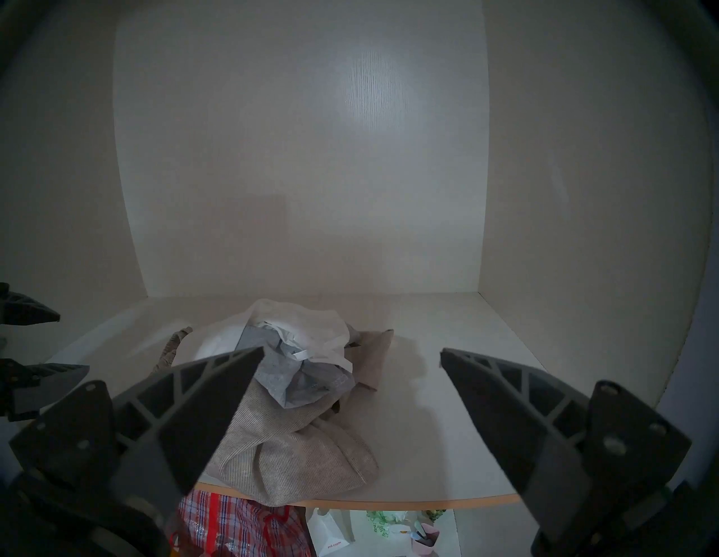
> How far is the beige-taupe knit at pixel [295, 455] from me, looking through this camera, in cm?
22.1 cm from the camera.
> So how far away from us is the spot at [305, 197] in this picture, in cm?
About 64.7 cm.
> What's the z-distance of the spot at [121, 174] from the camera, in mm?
The spot at [121, 174] sits about 651 mm away.
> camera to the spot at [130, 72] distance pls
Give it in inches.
Approximately 22.0 in.
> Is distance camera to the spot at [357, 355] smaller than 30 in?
yes
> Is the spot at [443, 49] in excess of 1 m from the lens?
no
